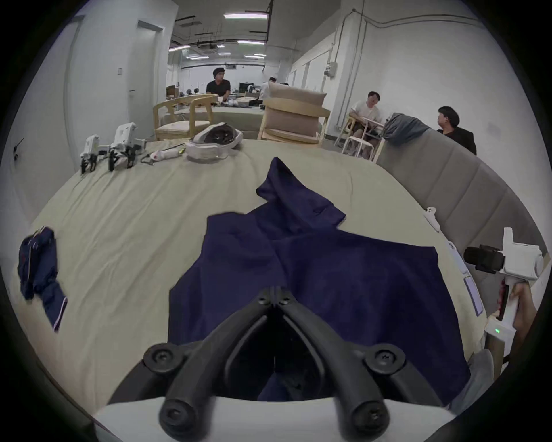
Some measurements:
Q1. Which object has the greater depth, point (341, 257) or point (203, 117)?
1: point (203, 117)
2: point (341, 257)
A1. 1: point (203, 117)

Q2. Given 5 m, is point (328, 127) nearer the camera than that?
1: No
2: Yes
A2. 2: Yes

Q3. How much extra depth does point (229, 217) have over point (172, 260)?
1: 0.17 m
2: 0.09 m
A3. 2: 0.09 m

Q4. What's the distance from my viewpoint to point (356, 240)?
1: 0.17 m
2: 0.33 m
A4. 2: 0.33 m

